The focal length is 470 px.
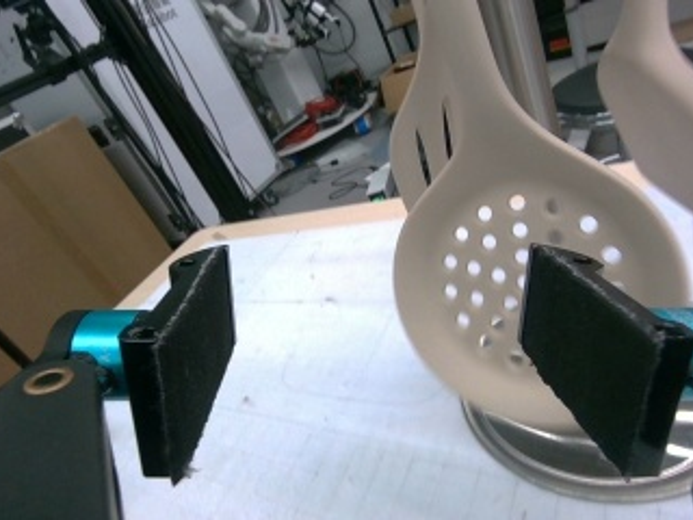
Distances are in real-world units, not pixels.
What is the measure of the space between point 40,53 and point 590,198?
55.12 inches

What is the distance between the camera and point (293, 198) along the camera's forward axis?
8.117ft

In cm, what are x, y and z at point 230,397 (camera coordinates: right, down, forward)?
(-9.5, 11.3, 38.4)

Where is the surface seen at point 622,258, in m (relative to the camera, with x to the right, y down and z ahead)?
(0.092, 0.000, 0.159)

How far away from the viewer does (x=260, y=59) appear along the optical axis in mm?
2776

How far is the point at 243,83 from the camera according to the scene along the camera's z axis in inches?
113.09

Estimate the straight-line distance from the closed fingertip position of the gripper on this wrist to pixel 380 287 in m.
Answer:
0.31

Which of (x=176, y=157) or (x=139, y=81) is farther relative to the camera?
(x=176, y=157)

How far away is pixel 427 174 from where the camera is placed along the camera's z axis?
190 millimetres

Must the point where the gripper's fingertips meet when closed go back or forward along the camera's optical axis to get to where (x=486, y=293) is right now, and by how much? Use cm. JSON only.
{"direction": "forward", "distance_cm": 6.5}

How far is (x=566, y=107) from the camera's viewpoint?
105.0cm

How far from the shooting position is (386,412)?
0.998 feet

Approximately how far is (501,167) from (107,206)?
2.06 metres

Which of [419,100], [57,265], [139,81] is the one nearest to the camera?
[419,100]

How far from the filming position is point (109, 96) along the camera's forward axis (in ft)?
4.28

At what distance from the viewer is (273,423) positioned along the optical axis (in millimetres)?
338

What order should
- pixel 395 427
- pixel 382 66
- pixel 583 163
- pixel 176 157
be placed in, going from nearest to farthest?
pixel 583 163 < pixel 395 427 < pixel 176 157 < pixel 382 66

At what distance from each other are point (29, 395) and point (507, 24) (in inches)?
7.25

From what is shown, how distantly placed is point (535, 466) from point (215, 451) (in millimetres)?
221

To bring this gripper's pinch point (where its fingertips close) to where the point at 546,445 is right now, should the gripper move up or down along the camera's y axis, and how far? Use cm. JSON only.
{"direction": "down", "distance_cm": 8.6}

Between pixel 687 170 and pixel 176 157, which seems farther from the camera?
pixel 176 157

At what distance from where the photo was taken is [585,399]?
0.08 m

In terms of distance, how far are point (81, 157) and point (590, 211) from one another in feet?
6.91

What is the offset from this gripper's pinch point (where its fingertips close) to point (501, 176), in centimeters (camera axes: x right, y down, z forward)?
(4.9, -3.5, 5.4)

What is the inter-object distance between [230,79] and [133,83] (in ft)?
3.57

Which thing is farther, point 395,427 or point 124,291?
point 124,291

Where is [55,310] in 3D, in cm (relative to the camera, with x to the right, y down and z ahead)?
(-112.3, 19.6, 176.8)
